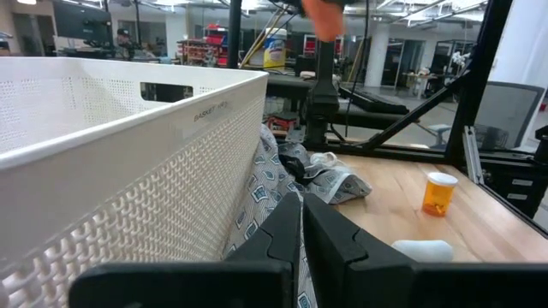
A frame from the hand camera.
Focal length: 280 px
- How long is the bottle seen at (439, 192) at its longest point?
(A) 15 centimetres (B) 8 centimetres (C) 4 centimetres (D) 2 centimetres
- B
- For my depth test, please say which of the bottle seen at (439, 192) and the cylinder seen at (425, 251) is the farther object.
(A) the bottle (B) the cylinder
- A
